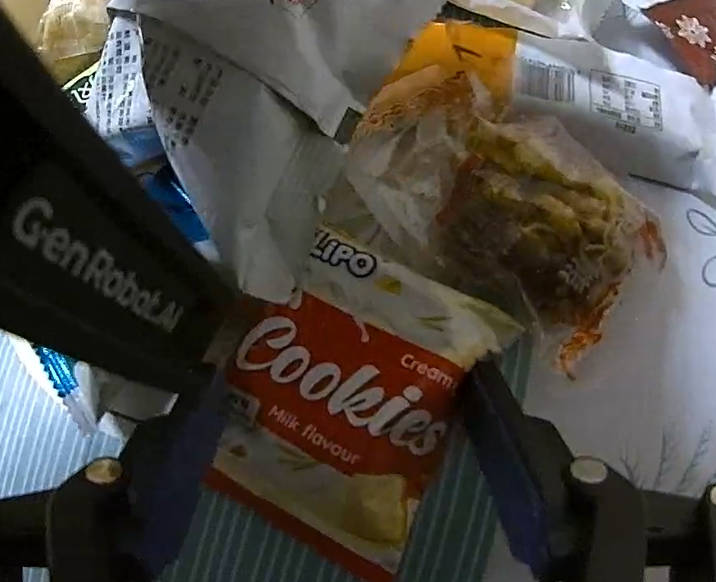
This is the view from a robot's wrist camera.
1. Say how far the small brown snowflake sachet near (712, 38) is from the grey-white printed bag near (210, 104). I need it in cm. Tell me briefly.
Just about 18.1 cm.
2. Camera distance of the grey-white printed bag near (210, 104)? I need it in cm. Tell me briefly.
That's 10.1 cm.
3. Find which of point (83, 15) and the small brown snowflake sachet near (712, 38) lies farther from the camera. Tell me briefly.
The farther one is point (83, 15).
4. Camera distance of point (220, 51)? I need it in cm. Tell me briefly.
Somewhere near 9.8 cm.
